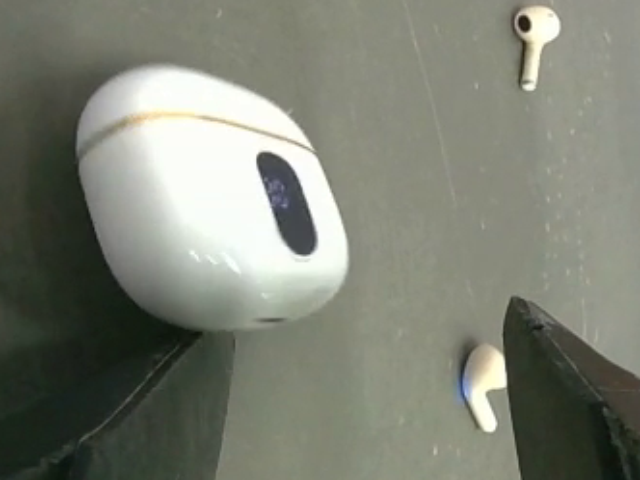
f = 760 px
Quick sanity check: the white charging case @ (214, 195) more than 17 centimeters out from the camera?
No
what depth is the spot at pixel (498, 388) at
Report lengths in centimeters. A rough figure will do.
Roughly 27 centimeters.
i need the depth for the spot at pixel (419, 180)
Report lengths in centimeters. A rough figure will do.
I'd say 22 centimeters.
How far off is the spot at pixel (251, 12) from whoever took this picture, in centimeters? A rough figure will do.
That's 17 centimeters.
